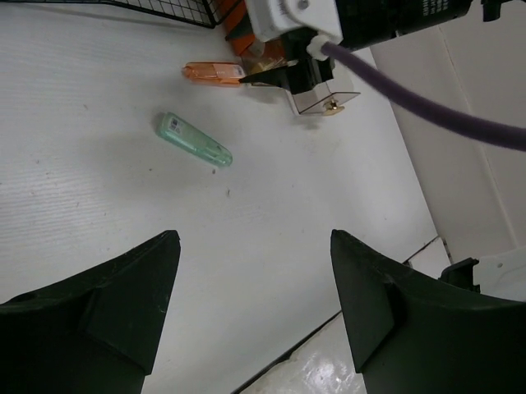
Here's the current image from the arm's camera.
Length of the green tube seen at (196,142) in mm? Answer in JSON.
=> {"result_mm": 90}
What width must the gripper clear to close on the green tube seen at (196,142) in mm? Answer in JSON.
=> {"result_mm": 26}
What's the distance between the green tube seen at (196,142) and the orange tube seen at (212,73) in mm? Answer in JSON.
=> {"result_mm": 99}
